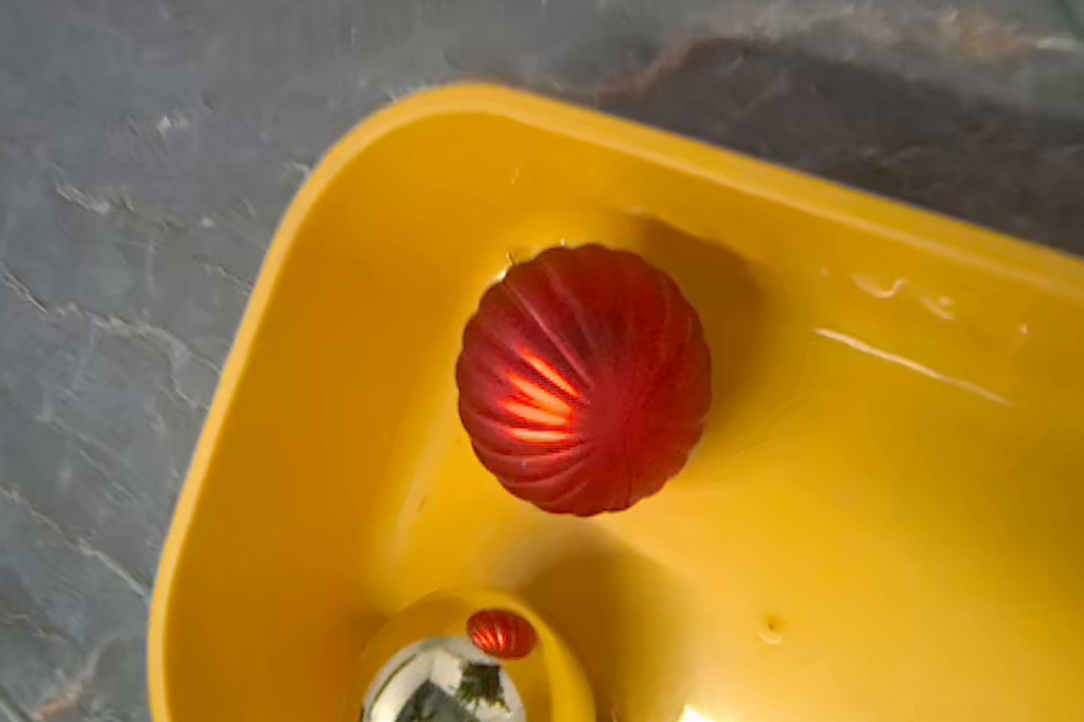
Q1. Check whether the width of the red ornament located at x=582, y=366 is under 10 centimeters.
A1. Yep.

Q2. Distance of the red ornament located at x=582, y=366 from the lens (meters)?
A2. Somewhere near 0.197 meters.

